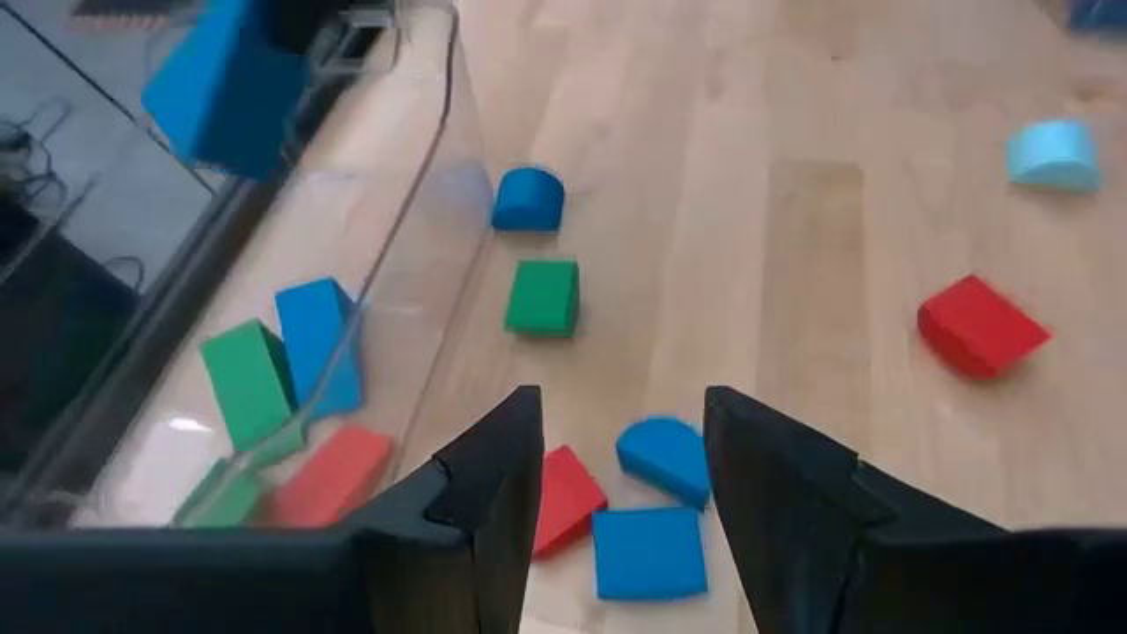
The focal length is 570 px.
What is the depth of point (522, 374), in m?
0.269
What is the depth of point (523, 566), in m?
0.088
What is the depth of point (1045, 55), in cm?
32.9
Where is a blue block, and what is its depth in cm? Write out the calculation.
Pixel: (647, 538)
Opposite edges: (596, 557), (702, 551)
Apparent size = √((702 - 596)² + (557 - 551)²) = 106 px
True size ≈ 3.7 cm
Depth = focal length × true size / apparent size = 570 × 3.7 / 106 = 19.9 cm
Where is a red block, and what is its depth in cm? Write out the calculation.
Pixel: (979, 333)
Opposite edges: (951, 365), (1002, 298)
Apparent size = √((1002 - 951)² + (365 - 298)²) = 84 px
True size ≈ 3.4 cm
Depth = focal length × true size / apparent size = 570 × 3.4 / 84 = 23.1 cm
